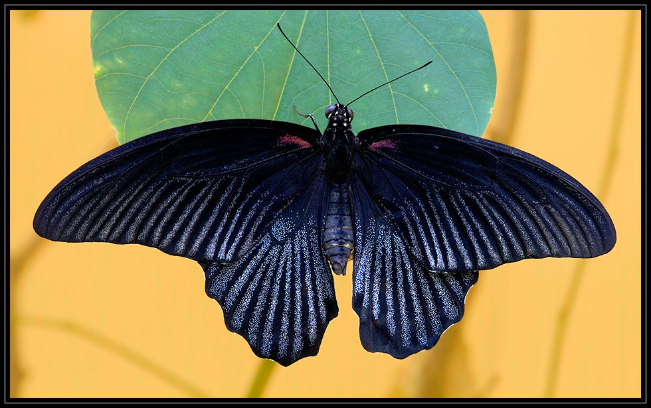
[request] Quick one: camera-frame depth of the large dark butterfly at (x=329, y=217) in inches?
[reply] about 6 inches
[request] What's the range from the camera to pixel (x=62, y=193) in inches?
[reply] about 6 inches
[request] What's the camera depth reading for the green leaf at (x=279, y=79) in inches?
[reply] about 7 inches
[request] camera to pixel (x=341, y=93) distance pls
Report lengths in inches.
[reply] about 7 inches
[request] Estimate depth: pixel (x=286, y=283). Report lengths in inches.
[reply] about 7 inches
